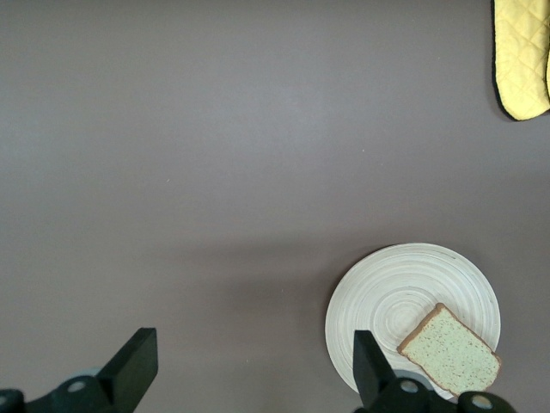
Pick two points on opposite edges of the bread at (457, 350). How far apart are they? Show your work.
Actual span ~ 10.6 cm
Edge pixels: (432, 379), (473, 333)
Span in pixels = sqrt((473 - 432)**2 + (379 - 333)**2) = 62 px
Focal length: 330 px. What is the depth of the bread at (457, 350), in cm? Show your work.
Distance = focal length * actual span / span in pixels = 330 * 10.6 / 62 = 56.4 cm
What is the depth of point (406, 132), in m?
0.557
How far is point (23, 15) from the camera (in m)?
0.547
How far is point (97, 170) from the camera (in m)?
0.576
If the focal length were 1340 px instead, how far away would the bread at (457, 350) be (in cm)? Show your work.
Distance = focal length * actual span / span in pixels = 1340 * 10.6 / 62 = 229.1 cm
